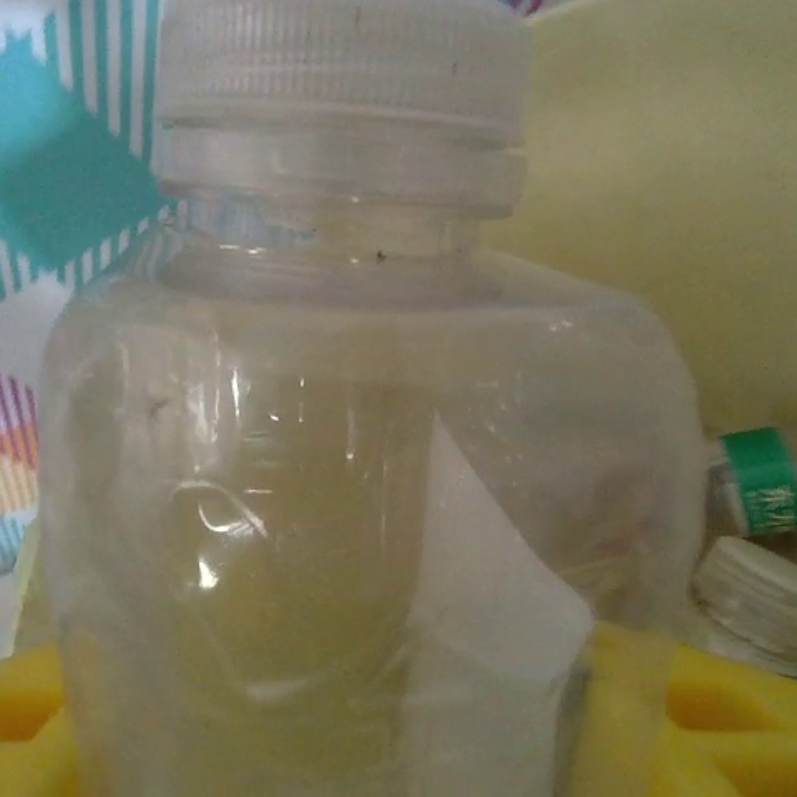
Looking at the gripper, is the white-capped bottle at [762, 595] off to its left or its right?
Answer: My answer: right.
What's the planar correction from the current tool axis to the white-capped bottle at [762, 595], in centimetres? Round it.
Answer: The gripper should go 14 centimetres right and 8 centimetres down.
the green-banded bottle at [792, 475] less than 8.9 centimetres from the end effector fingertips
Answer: no
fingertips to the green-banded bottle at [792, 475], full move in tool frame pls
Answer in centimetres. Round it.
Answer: Measured from the fingertips in the gripper frame, the green-banded bottle at [792, 475] lies 16 centimetres right, 5 centimetres down and 13 centimetres forward.
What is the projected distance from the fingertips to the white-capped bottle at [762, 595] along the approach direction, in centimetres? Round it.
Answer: Around 10 centimetres forward.
